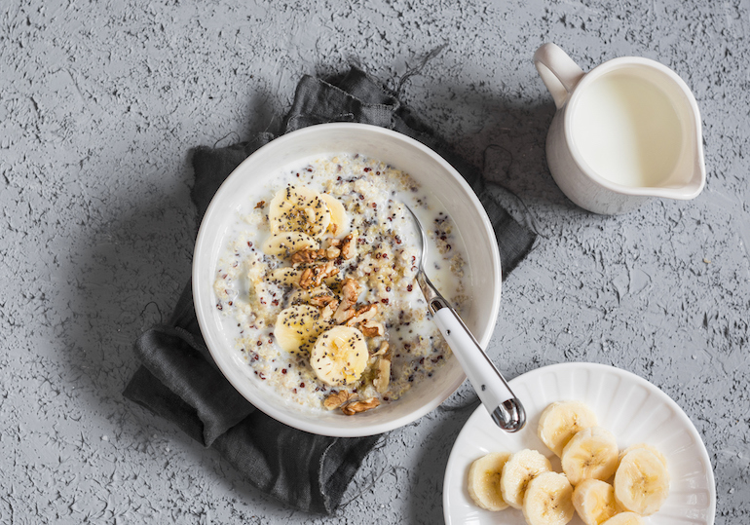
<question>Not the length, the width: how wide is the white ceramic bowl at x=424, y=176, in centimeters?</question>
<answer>15.9 cm.</answer>
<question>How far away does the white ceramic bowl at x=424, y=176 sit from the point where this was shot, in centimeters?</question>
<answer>44.9 cm.</answer>
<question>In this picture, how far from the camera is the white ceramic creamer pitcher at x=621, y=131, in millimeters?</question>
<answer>452 mm.</answer>
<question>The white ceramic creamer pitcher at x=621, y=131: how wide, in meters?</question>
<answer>0.086 m.</answer>
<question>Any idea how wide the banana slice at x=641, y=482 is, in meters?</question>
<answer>0.029 m.</answer>
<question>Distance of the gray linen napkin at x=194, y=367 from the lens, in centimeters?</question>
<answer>45.7 cm.</answer>
